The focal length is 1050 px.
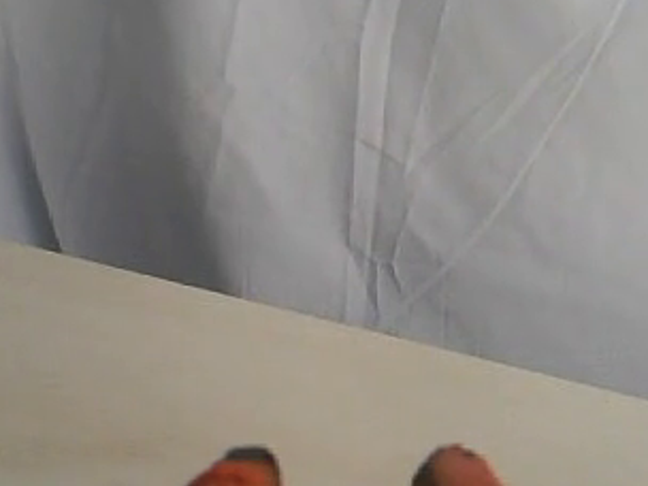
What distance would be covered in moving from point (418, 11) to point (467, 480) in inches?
23.83

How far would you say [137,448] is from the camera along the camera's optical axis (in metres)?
0.447

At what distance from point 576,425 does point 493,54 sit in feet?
0.828

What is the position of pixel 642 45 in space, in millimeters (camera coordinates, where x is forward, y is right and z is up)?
(689, 210, 130)

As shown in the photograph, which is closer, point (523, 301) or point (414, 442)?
point (414, 442)

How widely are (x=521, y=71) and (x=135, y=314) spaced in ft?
1.013

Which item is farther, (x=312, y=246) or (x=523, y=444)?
(x=312, y=246)

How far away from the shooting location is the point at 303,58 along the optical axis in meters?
0.692

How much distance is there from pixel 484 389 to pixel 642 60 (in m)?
0.255

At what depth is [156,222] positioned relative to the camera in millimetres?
729

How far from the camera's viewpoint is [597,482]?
0.531 metres

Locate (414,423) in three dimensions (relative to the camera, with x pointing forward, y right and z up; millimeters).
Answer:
(534, 46, -92)

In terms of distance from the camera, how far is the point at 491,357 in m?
0.752

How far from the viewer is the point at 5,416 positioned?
17.36 inches

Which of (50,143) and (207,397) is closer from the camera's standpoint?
(207,397)

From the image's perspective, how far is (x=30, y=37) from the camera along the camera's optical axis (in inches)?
27.92

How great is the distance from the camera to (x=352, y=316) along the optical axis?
73.8 centimetres

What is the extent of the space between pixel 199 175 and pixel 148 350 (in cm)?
21.1

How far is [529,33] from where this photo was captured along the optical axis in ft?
2.254

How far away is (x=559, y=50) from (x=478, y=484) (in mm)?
620

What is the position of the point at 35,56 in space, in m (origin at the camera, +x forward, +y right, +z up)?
(0.713, -0.194, 0.126)
